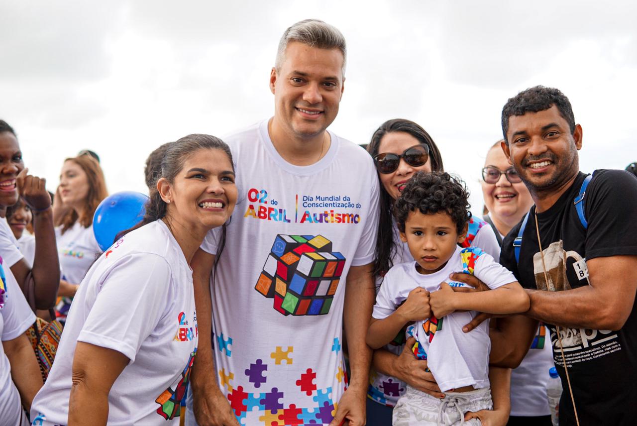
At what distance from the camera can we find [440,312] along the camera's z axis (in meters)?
2.78

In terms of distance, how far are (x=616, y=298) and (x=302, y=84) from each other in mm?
1921

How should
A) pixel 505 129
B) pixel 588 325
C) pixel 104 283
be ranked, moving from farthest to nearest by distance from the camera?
pixel 505 129, pixel 588 325, pixel 104 283

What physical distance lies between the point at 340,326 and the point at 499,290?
0.91m

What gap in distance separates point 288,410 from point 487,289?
1.25m

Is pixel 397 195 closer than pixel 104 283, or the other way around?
pixel 104 283

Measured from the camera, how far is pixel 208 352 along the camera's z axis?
112 inches

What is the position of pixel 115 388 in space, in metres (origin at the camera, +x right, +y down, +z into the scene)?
(-0.85, 0.74, 2.26)

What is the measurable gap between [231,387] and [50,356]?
114cm

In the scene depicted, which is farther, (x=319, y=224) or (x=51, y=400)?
(x=319, y=224)

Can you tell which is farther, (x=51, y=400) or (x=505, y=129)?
(x=505, y=129)

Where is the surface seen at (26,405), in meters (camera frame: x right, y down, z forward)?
(-1.55, 1.02, 2.84)

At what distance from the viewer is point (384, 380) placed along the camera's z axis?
10.5ft

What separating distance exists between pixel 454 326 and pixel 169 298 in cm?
147

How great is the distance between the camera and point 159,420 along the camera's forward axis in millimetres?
2398

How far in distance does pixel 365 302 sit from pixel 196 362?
1.02 m

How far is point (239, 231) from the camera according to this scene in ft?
9.61

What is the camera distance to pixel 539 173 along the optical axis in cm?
293

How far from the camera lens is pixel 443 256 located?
294 cm

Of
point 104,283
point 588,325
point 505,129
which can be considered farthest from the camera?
point 505,129

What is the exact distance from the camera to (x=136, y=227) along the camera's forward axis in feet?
9.18

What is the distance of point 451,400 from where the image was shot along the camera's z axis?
2793 mm

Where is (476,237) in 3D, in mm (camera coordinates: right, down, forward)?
(974, 152, 3314)
